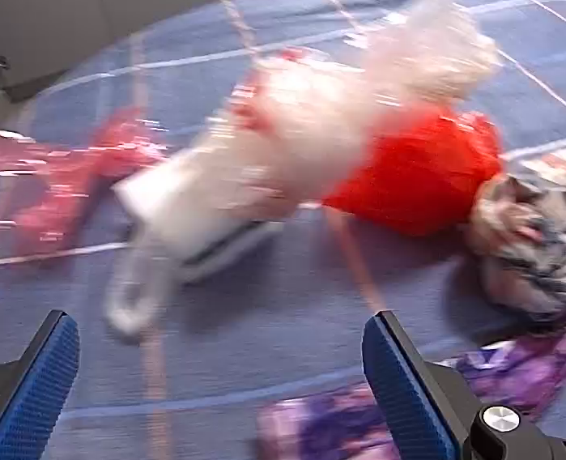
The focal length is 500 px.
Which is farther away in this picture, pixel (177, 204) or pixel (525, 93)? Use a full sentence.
Of pixel (177, 204) and pixel (525, 93), the one with the larger depth is pixel (525, 93).
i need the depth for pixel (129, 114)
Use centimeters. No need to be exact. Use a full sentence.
From the viewpoint of this photo, pixel (129, 114) is 32 cm away.
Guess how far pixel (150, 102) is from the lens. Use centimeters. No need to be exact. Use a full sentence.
From the viewpoint of this photo, pixel (150, 102) is 33 cm away.
